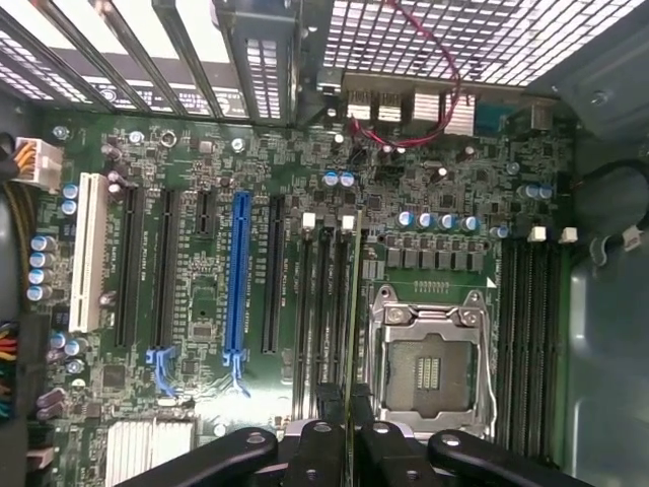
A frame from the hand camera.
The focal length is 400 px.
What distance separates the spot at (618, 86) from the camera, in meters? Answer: 0.176m
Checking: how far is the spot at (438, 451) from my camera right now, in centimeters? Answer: 9.0cm
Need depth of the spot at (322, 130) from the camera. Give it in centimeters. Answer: 24.2cm
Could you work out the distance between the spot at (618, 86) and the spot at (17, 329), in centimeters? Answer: 31.0cm
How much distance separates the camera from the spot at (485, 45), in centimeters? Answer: 17.5cm
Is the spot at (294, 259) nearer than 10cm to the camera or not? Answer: Nope
